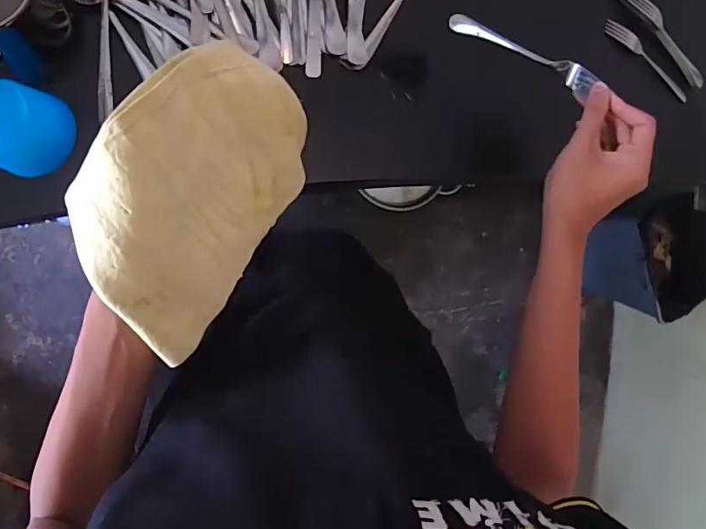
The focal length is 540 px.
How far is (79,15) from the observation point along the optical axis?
37.6 cm

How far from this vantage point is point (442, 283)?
170.0cm

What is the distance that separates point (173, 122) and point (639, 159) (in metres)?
0.373

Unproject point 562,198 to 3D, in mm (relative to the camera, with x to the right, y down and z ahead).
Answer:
(182, -59, 438)

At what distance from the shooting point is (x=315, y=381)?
35.4cm

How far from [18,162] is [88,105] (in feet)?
0.287

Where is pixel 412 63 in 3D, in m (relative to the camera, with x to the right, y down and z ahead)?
(0.064, -0.202, 0.511)

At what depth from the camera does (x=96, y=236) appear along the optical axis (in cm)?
31.5

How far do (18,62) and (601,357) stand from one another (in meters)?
2.106

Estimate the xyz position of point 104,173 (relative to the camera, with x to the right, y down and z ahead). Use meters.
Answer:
(-0.156, -0.061, 0.312)

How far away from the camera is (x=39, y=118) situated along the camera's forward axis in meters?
0.348

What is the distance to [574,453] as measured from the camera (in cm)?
42.9

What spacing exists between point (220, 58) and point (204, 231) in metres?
0.128

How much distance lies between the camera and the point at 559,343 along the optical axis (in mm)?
439

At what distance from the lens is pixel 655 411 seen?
1.670m

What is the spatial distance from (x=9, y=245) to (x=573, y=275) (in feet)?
4.768

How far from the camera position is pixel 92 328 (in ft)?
1.132
